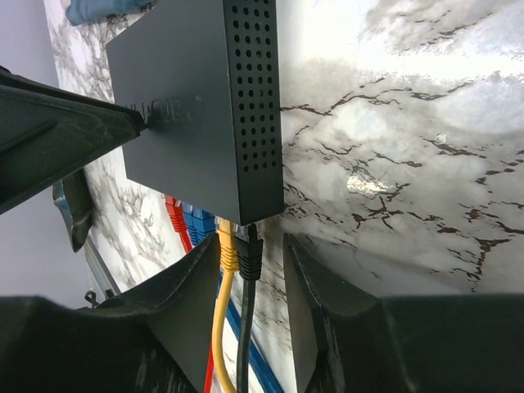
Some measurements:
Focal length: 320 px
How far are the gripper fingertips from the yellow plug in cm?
2.1
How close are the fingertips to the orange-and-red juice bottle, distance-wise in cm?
orange-and-red juice bottle not found
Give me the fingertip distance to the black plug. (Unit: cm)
0.8
